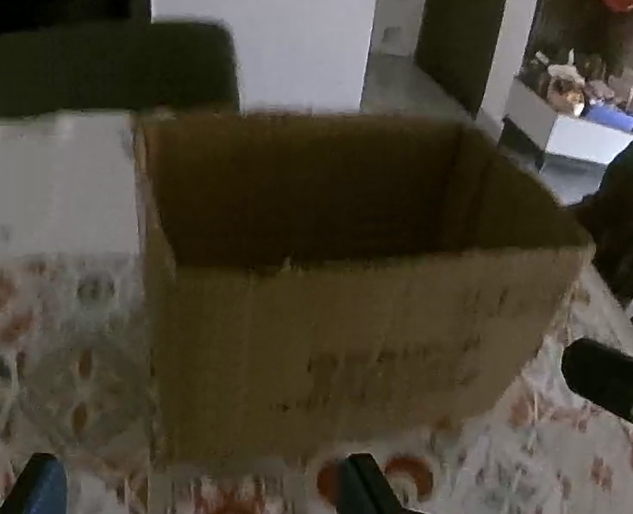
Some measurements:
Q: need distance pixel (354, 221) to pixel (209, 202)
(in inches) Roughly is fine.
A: Approx. 4 inches
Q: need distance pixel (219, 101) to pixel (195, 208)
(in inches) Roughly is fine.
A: Approx. 15 inches
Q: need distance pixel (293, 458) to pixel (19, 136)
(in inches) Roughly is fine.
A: Approx. 20 inches
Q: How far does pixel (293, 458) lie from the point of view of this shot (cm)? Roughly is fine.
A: Approx. 30 centimetres
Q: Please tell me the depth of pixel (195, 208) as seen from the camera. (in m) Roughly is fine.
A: Approx. 0.34 metres
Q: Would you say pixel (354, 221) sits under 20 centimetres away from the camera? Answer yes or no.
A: No
